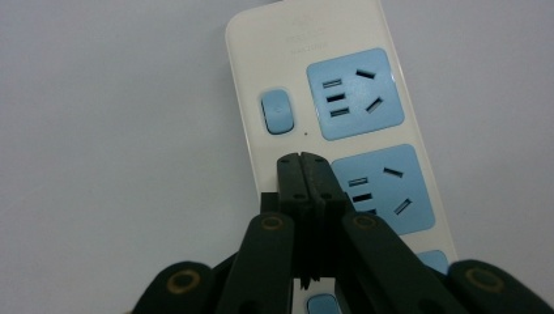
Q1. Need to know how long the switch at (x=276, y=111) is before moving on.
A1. It's 0.019 m long.

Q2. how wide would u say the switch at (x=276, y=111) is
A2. Somewhere near 0.011 m.

